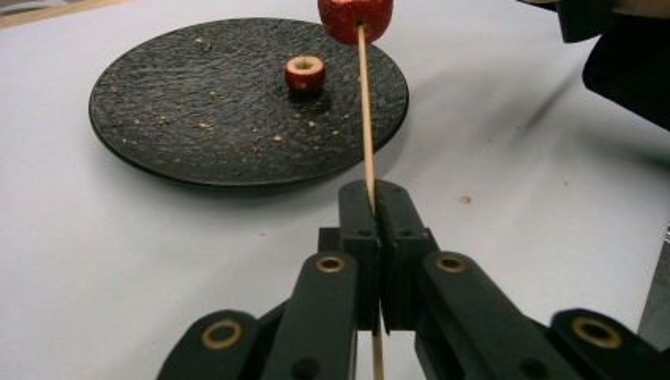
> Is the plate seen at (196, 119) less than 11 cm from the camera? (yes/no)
no
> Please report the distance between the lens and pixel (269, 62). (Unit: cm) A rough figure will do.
28 cm
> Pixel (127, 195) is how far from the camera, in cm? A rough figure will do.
19 cm
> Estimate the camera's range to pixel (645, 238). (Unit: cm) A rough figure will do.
19 cm
